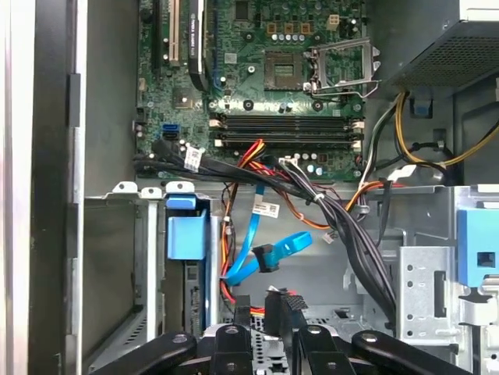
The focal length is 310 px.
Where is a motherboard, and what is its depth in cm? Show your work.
Pixel: (232, 70)
Opposite edges: (138, 83), (361, 91)
Span in the image = √((361 − 138)² + (91 − 83)²) = 223 px
Physical span ≈ 23.6 cm
Distance from the camera = focal length × physical span ÷ span in the image = 310 × 23.6 ÷ 223 = 32.8 cm
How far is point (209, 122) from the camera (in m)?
0.332
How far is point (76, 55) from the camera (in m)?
0.180
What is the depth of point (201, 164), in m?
0.259
